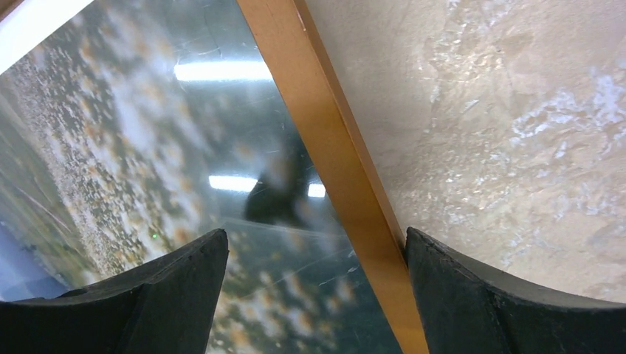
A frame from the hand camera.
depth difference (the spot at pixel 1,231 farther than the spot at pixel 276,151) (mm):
75
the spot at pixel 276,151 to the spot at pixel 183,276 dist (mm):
94
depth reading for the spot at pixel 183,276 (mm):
100
